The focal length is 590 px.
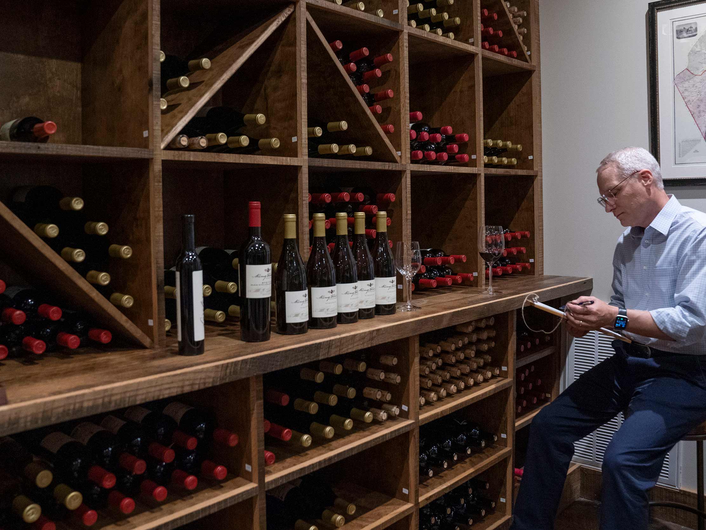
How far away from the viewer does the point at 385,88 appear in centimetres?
236

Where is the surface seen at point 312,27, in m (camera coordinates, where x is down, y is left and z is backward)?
(-0.78, 0.13, -1.94)

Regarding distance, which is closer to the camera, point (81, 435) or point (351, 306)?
point (81, 435)

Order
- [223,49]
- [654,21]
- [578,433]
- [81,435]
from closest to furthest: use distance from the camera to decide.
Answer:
[81,435], [223,49], [578,433], [654,21]

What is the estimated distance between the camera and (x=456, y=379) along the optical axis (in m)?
2.43

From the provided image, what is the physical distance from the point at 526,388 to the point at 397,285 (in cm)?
119

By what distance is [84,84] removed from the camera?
1.84m

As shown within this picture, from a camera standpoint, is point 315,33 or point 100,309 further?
point 315,33

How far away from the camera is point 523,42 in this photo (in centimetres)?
319

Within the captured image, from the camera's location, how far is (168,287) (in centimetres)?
173

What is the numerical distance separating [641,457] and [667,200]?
39.3 inches

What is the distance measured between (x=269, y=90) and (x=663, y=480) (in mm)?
2607

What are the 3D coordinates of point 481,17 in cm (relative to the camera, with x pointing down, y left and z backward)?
(-123, -64, -296)

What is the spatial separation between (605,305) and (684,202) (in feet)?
3.41

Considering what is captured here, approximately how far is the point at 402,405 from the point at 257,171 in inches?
37.8

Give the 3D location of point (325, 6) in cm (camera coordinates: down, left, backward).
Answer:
(-87, 9, -199)

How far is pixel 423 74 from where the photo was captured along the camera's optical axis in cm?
292

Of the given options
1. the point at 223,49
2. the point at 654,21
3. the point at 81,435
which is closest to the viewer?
the point at 81,435

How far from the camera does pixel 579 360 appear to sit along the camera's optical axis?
10.4 ft

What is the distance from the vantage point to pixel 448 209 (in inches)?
113

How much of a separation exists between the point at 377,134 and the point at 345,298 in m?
0.66

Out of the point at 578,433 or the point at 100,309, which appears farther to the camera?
the point at 578,433

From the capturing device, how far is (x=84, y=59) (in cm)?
184
